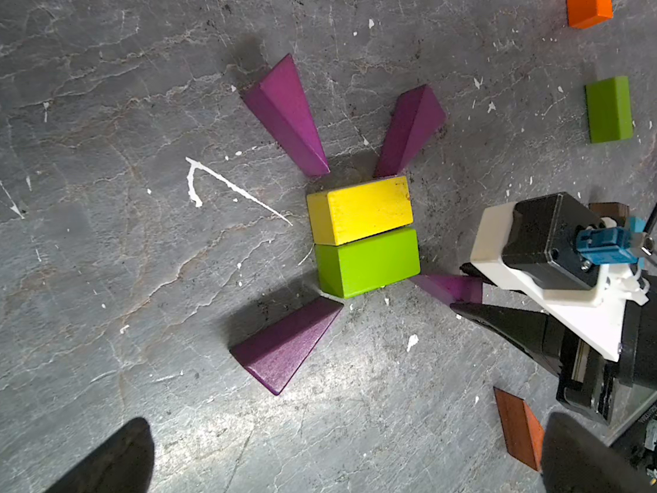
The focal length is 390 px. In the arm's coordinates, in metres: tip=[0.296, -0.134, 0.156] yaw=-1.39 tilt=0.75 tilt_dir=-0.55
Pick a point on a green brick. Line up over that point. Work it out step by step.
Green brick: pixel (366, 262)
Where the gripper would land: (212, 335)
Error right in the picture ≈ 0.081 m
Error up in the picture ≈ 0.036 m
Picture right, in the arm's axes = (cos(yaw), sin(yaw)) = (cos(-1.39), sin(-1.39)) = (0.180, -0.984)
Picture up, in the arm's axes = (-sin(yaw), cos(yaw)) = (0.984, 0.180)
Move = error right × picture right + error up × picture up = 0.081 × (0.180, -0.984) + 0.036 × (0.984, 0.180) = (0.050, -0.073) m
Target = tip + move = (0.296, -0.134) + (0.050, -0.073) = (0.346, -0.207) m
Distance to move = √(0.050² + (-0.073)²) = 0.088 m
Lined up before moving (within 0.02 m)? 0.088 ≥ 0.02, so no
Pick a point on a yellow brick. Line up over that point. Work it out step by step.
Yellow brick: pixel (360, 210)
Where the gripper would land: (212, 335)
Error right in the picture ≈ 0.076 m
Error up in the picture ≈ 0.065 m
Picture right, in the arm's axes = (cos(yaw), sin(yaw)) = (cos(-1.39), sin(-1.39)) = (0.180, -0.984)
Picture up, in the arm's axes = (-sin(yaw), cos(yaw)) = (0.984, 0.180)
Move = error right × picture right + error up × picture up = 0.076 × (0.180, -0.984) + 0.065 × (0.984, 0.180) = (0.078, -0.063) m
Target = tip + move = (0.296, -0.134) + (0.078, -0.063) = (0.374, -0.197) m
Distance to move = √(0.078² + (-0.063)²) = 0.100 m
Lined up before moving (within 0.02 m)? 0.100 ≥ 0.02, so no
